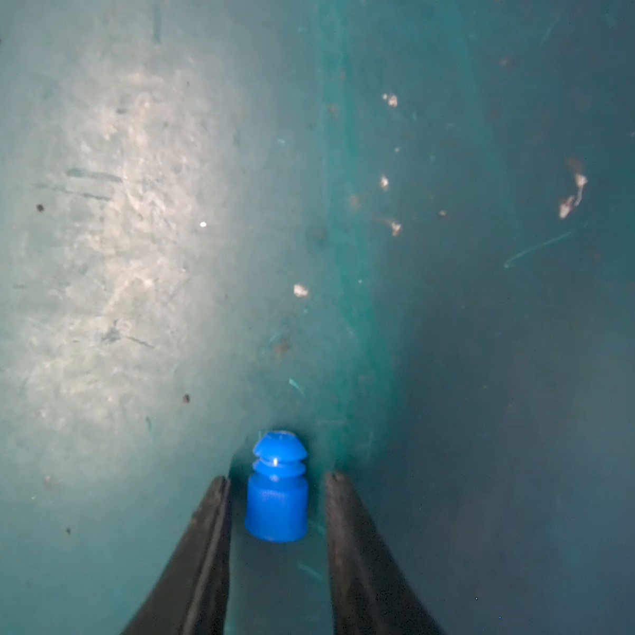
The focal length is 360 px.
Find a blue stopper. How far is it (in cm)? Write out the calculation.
Location: (279, 488)
Edge pixels: (248, 485), (308, 487)
Apparent size = sqrt((308 - 248)^2 + (487 - 485)^2) = 60 px
Real size: about 1.5 cm
Distance from the camera = focal length * real size / apparent size = 360 * 1.5 / 60 = 9.0 cm
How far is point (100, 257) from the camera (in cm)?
9.9
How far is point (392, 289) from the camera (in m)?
0.101
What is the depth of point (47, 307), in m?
0.099
